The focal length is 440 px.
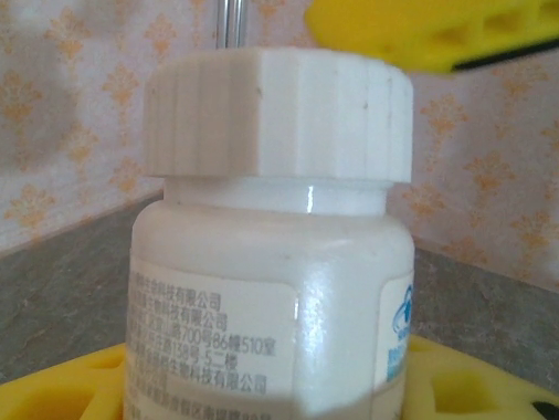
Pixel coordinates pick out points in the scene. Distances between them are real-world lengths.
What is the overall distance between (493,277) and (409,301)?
51.4 cm

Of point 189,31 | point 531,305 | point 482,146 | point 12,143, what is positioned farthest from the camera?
point 189,31

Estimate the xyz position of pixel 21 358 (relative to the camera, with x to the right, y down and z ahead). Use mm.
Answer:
(-200, 116, 329)

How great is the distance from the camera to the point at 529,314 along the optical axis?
1.513ft

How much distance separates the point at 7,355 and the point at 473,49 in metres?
0.376

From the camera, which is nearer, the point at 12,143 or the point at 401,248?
the point at 401,248

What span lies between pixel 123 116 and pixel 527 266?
56.9 cm

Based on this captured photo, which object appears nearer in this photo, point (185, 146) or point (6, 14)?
point (185, 146)

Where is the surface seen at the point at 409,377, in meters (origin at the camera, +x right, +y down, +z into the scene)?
(0.020, 0.026, 0.070)

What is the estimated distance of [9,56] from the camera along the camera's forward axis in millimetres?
412

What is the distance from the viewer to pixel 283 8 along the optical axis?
2.078ft

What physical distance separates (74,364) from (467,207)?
60.1cm

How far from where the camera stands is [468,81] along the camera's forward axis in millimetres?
548

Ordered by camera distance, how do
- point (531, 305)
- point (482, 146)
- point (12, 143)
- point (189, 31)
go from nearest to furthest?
point (12, 143), point (531, 305), point (482, 146), point (189, 31)

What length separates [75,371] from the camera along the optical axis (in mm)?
71

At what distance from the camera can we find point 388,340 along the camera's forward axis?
0.199ft

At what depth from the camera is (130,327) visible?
64 mm

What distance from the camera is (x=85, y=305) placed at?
39.3cm

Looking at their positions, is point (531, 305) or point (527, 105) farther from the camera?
point (527, 105)

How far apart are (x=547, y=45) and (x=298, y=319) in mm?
90

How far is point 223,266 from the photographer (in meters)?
0.055

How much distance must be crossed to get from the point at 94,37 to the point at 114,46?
0.031 meters

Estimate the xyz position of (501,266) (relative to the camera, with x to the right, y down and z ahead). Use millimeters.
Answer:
(299, 77, 605)
